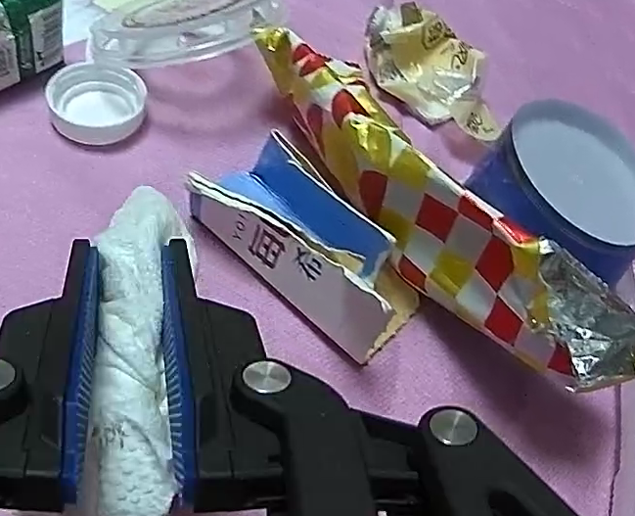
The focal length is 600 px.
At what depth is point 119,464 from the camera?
8.9 centimetres

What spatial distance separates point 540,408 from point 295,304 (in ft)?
0.32

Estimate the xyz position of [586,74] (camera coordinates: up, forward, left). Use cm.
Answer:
(10.0, 34.4, -17.6)

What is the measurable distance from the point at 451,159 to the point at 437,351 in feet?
0.31

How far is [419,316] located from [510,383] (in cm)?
4.2

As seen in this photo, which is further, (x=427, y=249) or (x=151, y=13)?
(x=151, y=13)

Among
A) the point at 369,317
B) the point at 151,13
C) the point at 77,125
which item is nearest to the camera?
the point at 369,317

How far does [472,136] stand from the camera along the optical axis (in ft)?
0.86

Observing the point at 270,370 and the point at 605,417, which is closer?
the point at 270,370

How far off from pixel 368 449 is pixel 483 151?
0.22 meters

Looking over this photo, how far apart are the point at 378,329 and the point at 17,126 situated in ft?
0.51

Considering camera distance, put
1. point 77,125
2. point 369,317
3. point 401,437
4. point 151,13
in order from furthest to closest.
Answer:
point 151,13 → point 77,125 → point 369,317 → point 401,437

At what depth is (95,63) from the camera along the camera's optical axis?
0.23 meters

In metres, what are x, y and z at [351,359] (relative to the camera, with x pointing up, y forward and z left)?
(-0.033, 0.195, -0.012)

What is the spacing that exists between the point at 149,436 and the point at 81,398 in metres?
0.02

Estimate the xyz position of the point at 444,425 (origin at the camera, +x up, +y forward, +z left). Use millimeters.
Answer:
(-23, 79, -18)

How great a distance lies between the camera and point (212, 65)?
25.9 centimetres

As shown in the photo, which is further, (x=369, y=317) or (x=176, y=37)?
(x=176, y=37)

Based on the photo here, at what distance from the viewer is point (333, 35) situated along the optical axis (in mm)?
296

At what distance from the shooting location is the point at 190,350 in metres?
0.09

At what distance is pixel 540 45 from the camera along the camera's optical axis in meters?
0.35

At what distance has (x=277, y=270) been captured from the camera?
7.60 inches

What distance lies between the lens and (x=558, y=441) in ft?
0.65
